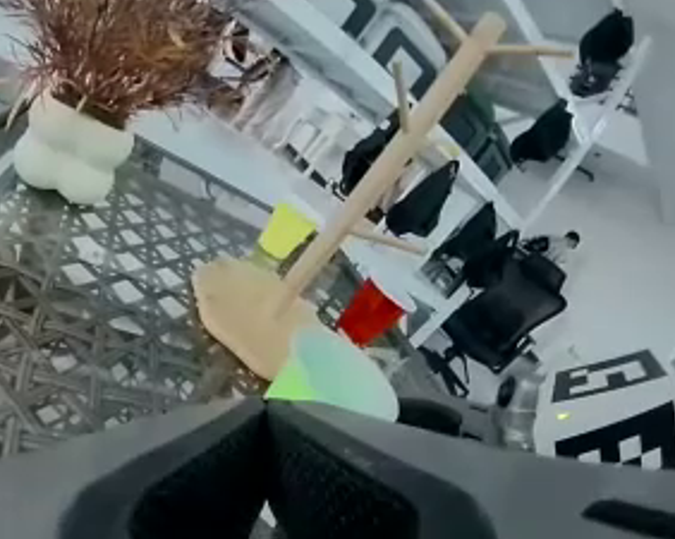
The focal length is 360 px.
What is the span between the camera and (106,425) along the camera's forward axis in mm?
166

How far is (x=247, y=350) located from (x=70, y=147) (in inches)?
8.66

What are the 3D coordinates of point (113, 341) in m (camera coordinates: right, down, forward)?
(-0.147, 0.052, 0.211)

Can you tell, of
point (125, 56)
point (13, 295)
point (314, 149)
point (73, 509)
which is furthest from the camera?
point (314, 149)

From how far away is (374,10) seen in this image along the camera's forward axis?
816 millimetres

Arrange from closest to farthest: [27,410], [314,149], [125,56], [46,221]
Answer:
[27,410] < [125,56] < [46,221] < [314,149]

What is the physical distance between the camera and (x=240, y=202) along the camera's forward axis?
622 millimetres

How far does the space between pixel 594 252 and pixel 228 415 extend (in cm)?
506.4

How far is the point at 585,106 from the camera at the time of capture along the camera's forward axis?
3.576 metres

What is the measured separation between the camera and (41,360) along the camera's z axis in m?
0.160

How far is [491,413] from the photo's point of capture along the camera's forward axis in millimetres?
202

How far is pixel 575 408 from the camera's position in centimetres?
13.4

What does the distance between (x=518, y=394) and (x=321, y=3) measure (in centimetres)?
92.0

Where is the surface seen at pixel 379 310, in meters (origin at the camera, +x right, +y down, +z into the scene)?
(0.049, 0.048, 0.432)

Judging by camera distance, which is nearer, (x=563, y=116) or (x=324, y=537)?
(x=324, y=537)

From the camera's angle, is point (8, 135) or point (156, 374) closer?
point (156, 374)

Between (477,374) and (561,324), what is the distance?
6.415 feet

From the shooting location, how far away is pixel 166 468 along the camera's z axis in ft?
0.216

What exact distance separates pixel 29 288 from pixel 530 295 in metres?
2.655

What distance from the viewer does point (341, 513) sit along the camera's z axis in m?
0.081

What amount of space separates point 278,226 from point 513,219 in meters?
1.114

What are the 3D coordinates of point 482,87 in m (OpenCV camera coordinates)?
(0.683, -0.798, 1.508)

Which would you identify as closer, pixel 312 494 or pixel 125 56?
pixel 312 494
